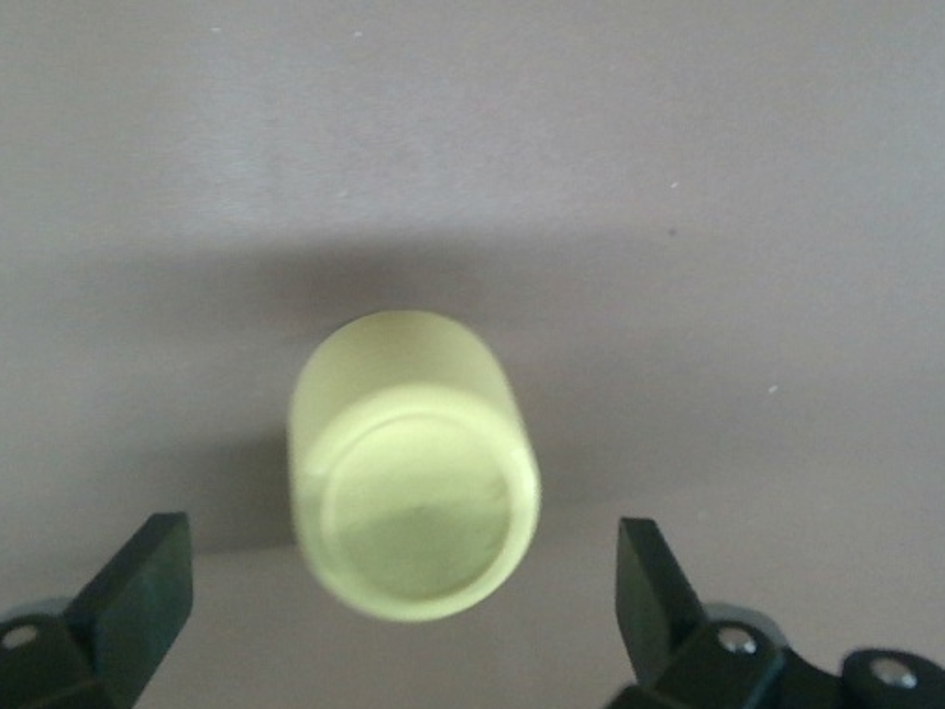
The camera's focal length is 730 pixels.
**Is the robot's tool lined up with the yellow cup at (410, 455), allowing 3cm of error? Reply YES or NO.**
YES

